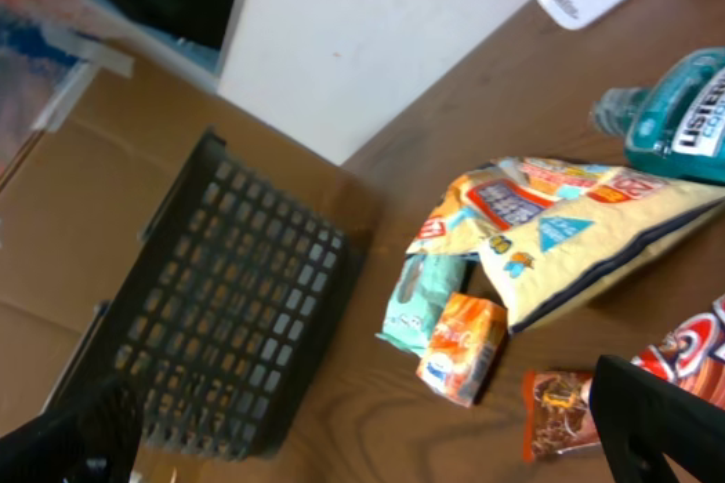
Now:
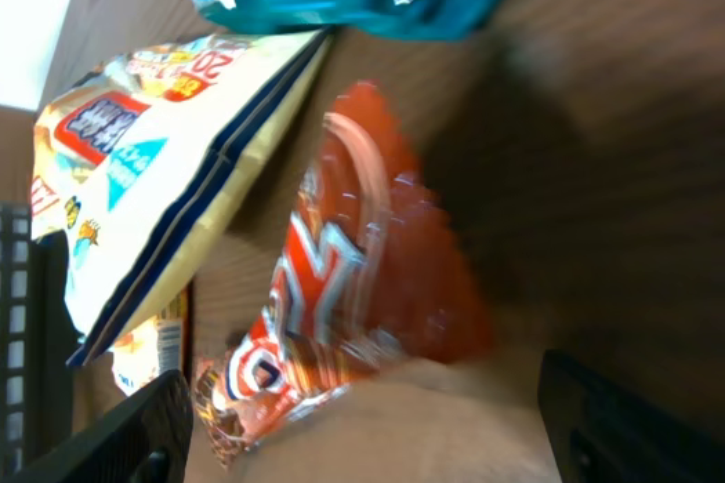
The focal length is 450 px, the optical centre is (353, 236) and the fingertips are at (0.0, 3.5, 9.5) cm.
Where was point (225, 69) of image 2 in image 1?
[646, 193]
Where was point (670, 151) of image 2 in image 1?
out of view
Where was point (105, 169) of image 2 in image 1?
[536, 226]
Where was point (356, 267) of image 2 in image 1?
out of view
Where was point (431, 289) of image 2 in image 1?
out of view
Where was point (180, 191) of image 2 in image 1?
[608, 254]
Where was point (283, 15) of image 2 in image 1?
[703, 172]
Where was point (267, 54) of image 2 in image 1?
[683, 192]
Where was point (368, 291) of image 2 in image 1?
out of view
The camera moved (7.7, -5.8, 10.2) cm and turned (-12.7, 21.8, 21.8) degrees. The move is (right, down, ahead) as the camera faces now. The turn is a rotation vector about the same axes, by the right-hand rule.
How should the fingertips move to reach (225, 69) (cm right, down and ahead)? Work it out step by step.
In image 1: (646, 193)
Lens distortion: small
Without the rotation = (646, 193) rotated by (12.7, -21.8, -21.8) degrees = (406, 35)
Shift in x = 406 - 225 = 181 px
Pixels from centre = 406 - 353 = 53 px
Depth = (focal length × move right - pixels from centre × move ahead) / shift = (450 × 7.7 - 53 × 10.2) / 181 = (3465 - 540.6) / 181 = 2924.4 / 181 = 16.2 cm
Right of the camera = (x - centre x) × depth / focal length = (225 - 353) × 16.2 / 450 = -4.6 cm
Down from the camera = (y - centre y) × depth / focal length = (69 - 236) × 16.2 / 450 = -6.0 cm
From the fingertips = (right, down, depth) - fingertips = (-4.6, -6.0, 16.2) - (0.0, 3.5, 9.5) = (-4.6, -9.5, 6.7) cm
If I closed now, would that point be between the fingertips? no
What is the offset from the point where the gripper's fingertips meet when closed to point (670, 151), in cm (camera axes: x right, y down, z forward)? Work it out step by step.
In image 1: out of view, so can't triangulate
Depth by eye ≈ 8.1 cm
Right of the camera = (x - centre x) × depth / focal length = (670 - 353) × 8.1 / 450 = 5.7 cm
Down from the camera = (y - centre y) × depth / focal length = (151 - 236) × 8.1 / 450 = -1.5 cm
From the fingertips = (right, down, depth) - fingertips = (5.7, -1.5, 8.1) - (0.0, 3.5, 9.5) = (5.7, -5.0, -1.4) cm
If I closed now, would that point be between the fingertips? no
